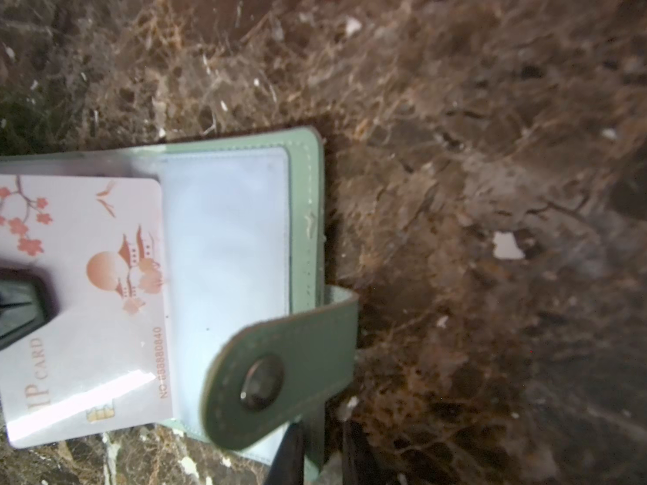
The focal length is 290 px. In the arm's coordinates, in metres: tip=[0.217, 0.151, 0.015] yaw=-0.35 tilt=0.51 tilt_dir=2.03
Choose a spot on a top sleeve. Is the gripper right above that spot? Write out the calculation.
Top sleeve: pixel (227, 248)
Where the gripper would land: (317, 439)
Error right in the picture ≈ -0.030 m
Error up in the picture ≈ 0.057 m
Picture right, in the arm's axes = (cos(yaw), sin(yaw)) = (cos(-0.35), sin(-0.35)) = (0.939, -0.343)
Picture up, in the arm's axes = (-sin(yaw), cos(yaw)) = (0.343, 0.939)
Move = error right · picture right + error up · picture up = -0.030 · (0.939, -0.343) + 0.057 · (0.343, 0.939) = (-0.009, 0.064) m
New position = tip + move = (0.217, 0.151) + (-0.009, 0.064) = (0.208, 0.215) m
Length of the move = √((-0.009)² + 0.064²) = 0.065 m
Lined up (within 0.02 m)? 0.065 ≥ 0.02, so no
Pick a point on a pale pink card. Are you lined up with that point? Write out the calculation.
Pale pink card: pixel (87, 294)
Where the gripper would land: (317, 439)
Error right in the picture ≈ -0.080 m
Error up in the picture ≈ 0.042 m
Picture right, in the arm's axes = (cos(yaw), sin(yaw)) = (cos(-0.35), sin(-0.35)) = (0.939, -0.343)
Picture up, in the arm's axes = (-sin(yaw), cos(yaw)) = (0.343, 0.939)
Move = error right · picture right + error up · picture up = -0.080 · (0.939, -0.343) + 0.042 · (0.343, 0.939) = (-0.061, 0.067) m
New position = tip + move = (0.217, 0.151) + (-0.061, 0.067) = (0.156, 0.218) m
Length of the move = √((-0.061)² + 0.067²) = 0.091 m
Lined up (within 0.02 m)? 0.091 ≥ 0.02, so no
